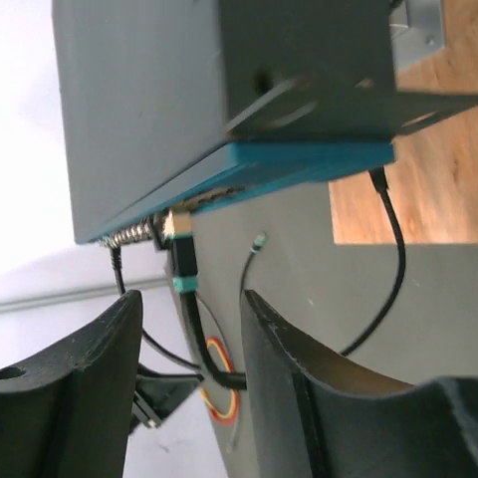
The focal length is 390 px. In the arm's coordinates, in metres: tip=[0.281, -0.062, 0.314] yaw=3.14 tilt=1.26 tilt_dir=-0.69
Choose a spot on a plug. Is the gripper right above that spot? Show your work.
Plug: at (182, 260)
Spot straight below the gripper: (191, 295)
Gap right in the image ≈ -0.004 m
Gap up in the image ≈ 0.012 m
Image right, in the arm's axes = (cos(yaw), sin(yaw)) = (cos(3.14), sin(3.14)) = (-1.000, 0.002)
Image up, in the arm's axes = (-sin(yaw), cos(yaw)) = (-0.002, -1.000)
Move = gap right × image right + gap up × image up = -0.004 × (-1.000, 0.002) + 0.012 × (-0.002, -1.000) = (0.004, -0.012) m
New position = tip + move = (0.281, -0.062) + (0.004, -0.012) = (0.285, -0.074) m
Distance to move = √(0.004² + (-0.012)²) = 0.013 m
Lined up (within 0.02 m)? 0.013 < 0.02, so yes
